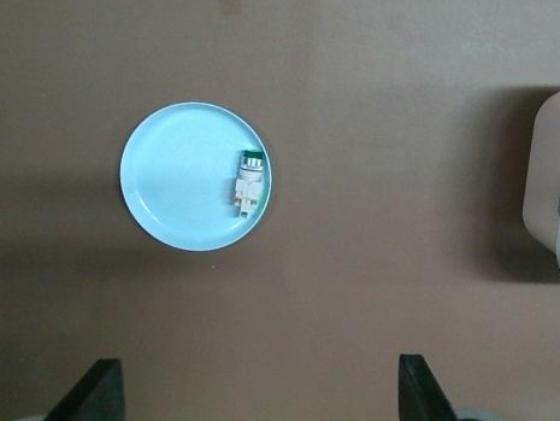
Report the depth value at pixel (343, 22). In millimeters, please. About 544 mm
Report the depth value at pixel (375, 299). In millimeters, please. About 628 mm
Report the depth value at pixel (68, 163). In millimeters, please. About 587 mm
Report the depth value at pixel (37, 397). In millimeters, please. About 667 mm
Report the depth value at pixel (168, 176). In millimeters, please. About 588 mm
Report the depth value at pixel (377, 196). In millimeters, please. About 594 mm
